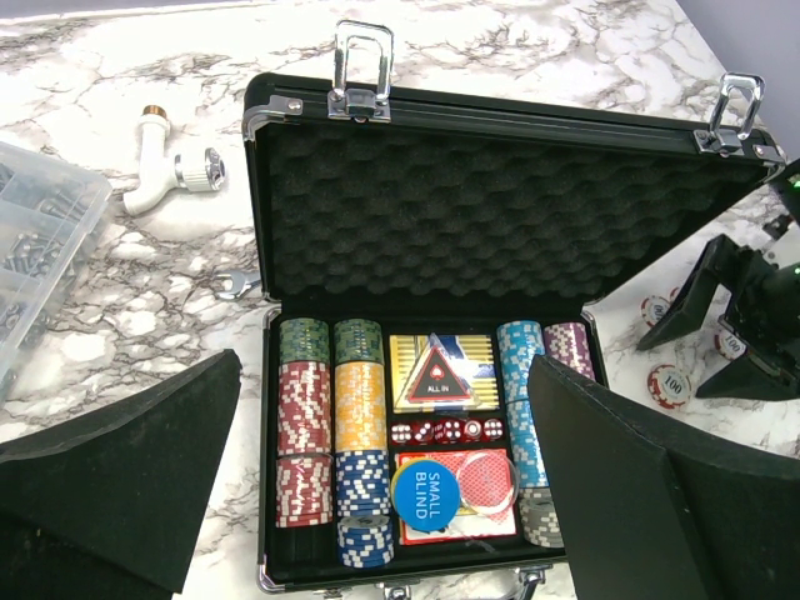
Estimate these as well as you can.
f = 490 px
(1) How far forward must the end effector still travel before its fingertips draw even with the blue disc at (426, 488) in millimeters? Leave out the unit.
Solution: 48
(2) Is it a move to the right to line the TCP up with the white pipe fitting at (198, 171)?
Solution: no
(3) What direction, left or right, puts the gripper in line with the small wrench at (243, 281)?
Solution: left
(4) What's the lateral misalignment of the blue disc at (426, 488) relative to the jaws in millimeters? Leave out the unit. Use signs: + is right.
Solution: 24
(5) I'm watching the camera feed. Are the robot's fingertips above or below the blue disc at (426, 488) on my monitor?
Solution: above
